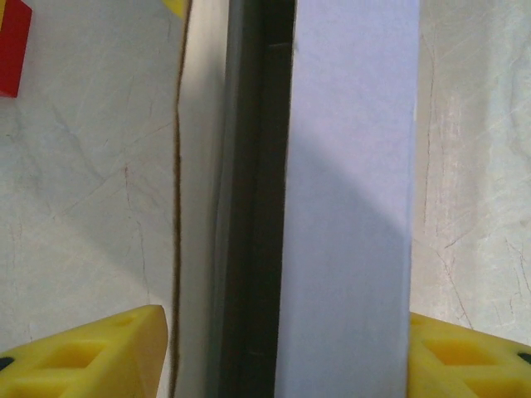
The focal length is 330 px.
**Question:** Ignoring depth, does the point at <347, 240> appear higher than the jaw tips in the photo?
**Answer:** Yes.

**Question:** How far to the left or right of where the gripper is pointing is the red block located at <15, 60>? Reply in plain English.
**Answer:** Lining my fingers up with the red block located at <15, 60> takes a sideways move of 0.165 m to the left.

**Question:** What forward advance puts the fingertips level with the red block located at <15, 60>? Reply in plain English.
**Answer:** Looking down the gripper's axis, the fingertips are behind the red block located at <15, 60> by 0.168 m.

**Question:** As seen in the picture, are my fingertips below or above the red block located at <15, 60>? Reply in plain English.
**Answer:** The fingertips appear below the red block located at <15, 60> in the picture.

